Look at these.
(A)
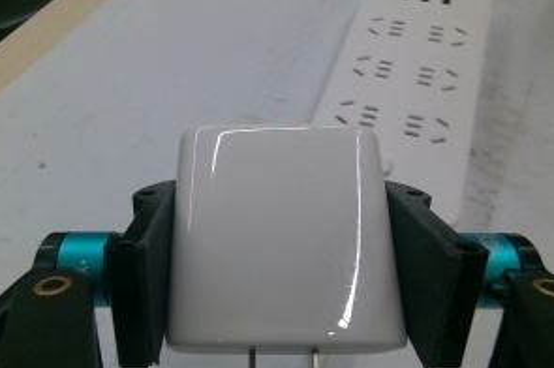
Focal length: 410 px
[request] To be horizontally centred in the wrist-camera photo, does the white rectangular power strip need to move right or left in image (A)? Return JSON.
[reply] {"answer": "left"}
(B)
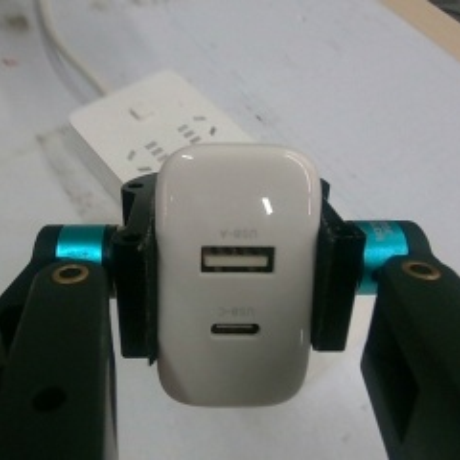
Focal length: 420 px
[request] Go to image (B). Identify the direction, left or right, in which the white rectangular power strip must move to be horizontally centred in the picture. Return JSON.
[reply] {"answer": "right"}
